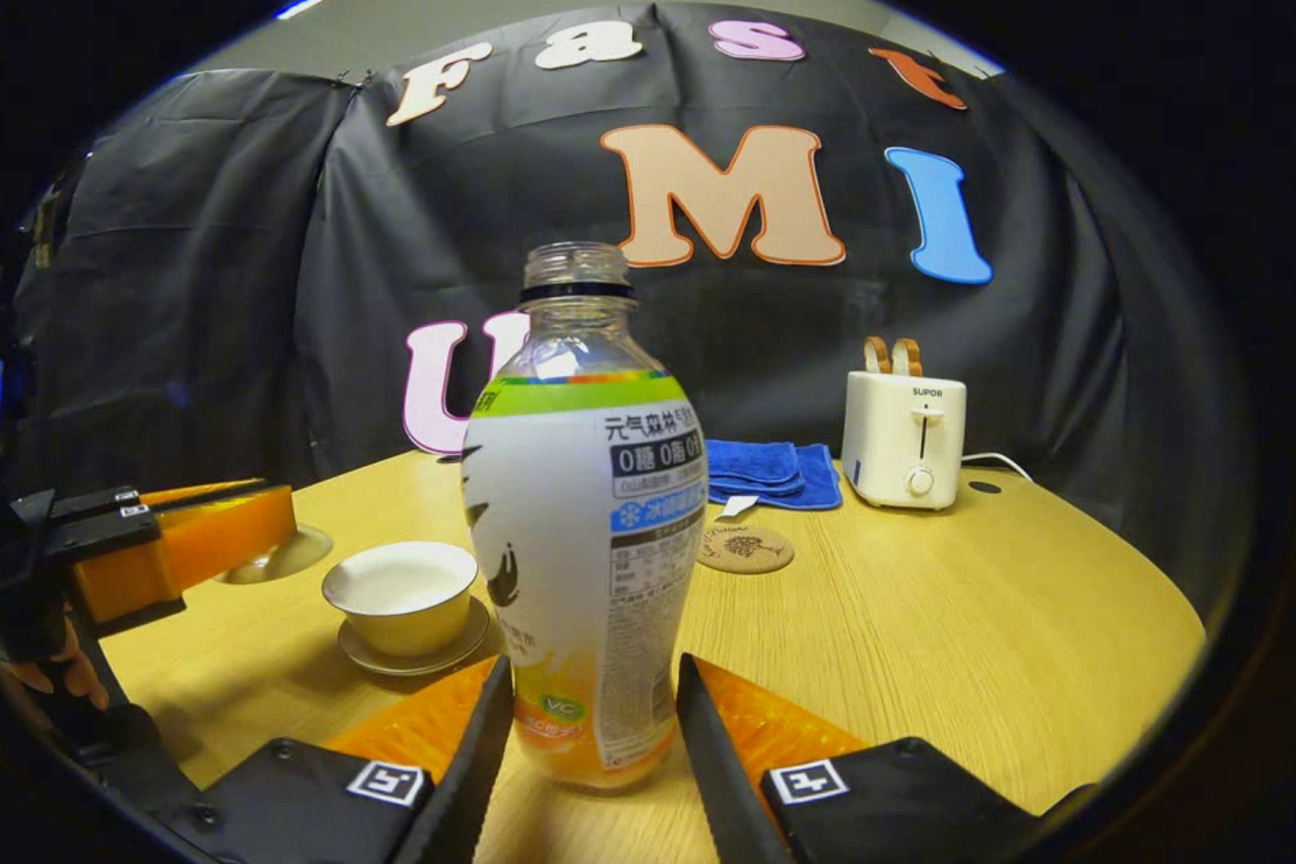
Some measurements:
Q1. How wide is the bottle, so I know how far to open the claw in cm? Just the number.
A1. 5.5

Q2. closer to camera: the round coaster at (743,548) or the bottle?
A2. bottle

